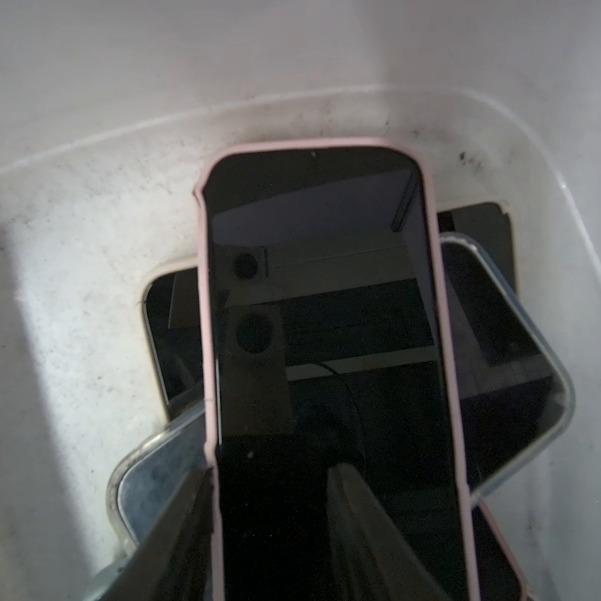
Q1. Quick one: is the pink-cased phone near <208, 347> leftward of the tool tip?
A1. yep

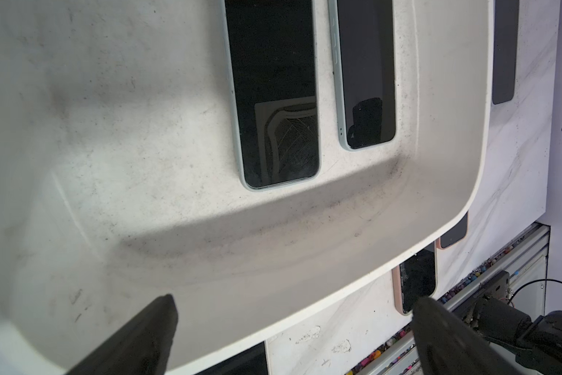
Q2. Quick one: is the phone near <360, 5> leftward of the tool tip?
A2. nope

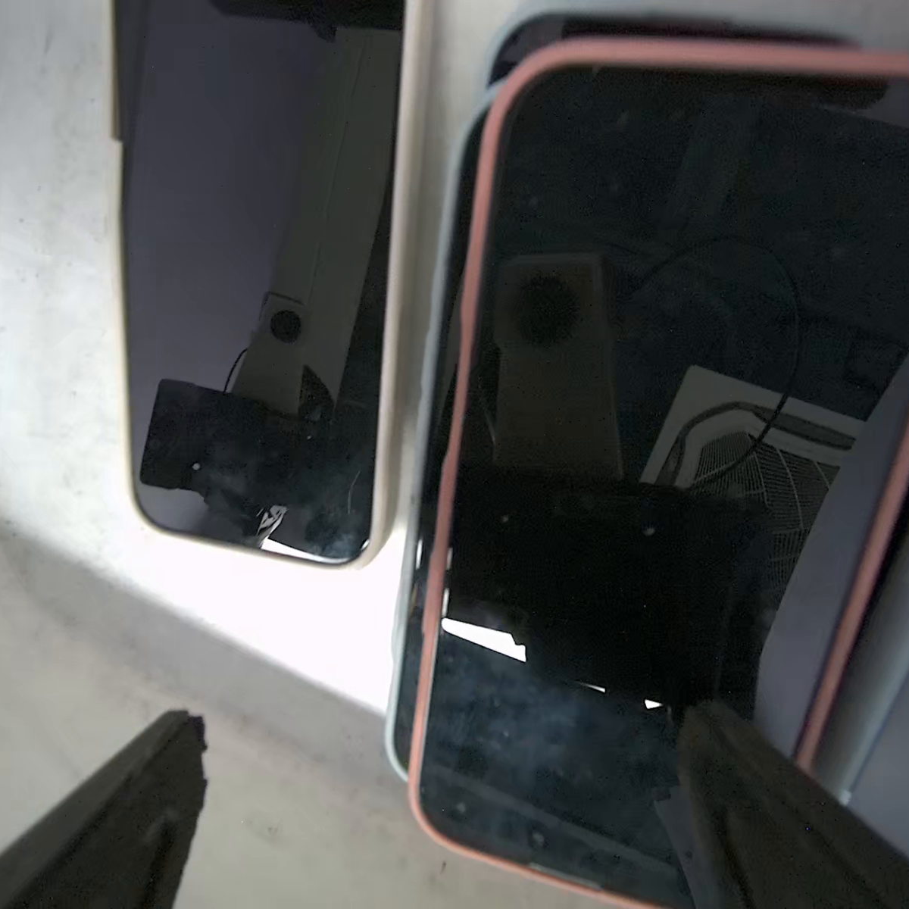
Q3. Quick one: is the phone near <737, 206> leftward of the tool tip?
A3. nope

